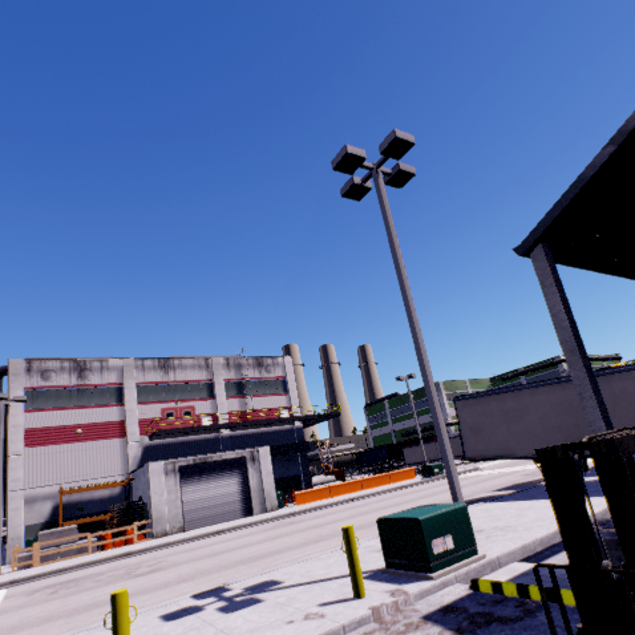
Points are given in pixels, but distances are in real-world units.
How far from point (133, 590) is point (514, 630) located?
12.2 metres

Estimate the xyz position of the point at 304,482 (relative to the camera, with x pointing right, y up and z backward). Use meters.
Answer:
(-1.26, -16.89, -41.58)

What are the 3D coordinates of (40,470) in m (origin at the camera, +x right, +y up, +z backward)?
(-20.85, -11.72, -31.53)

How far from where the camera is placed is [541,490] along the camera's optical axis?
15.4 meters

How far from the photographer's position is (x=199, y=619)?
7457 millimetres

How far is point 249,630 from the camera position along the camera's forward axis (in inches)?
252

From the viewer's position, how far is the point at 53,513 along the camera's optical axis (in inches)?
1214

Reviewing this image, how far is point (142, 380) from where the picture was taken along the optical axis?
3794cm

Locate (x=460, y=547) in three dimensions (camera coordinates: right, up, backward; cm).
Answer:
(276, -449, -777)

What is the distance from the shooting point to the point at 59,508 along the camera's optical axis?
31123 mm

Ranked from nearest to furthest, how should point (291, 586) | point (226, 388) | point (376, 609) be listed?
point (376, 609)
point (291, 586)
point (226, 388)

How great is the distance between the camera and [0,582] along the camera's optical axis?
1894 cm

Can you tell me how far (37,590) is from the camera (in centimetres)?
1634

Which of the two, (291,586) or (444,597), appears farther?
(291,586)

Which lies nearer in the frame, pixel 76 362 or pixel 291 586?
pixel 291 586

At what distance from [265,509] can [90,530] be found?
535 inches

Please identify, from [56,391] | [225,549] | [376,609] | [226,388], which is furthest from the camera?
[226,388]

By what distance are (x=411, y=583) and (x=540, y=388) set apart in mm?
10895

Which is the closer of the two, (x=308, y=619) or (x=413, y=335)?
(x=308, y=619)

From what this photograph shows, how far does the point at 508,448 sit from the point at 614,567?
1500cm

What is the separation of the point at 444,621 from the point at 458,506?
2756 millimetres

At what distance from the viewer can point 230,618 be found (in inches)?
283

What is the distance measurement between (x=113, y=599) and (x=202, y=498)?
2633 centimetres
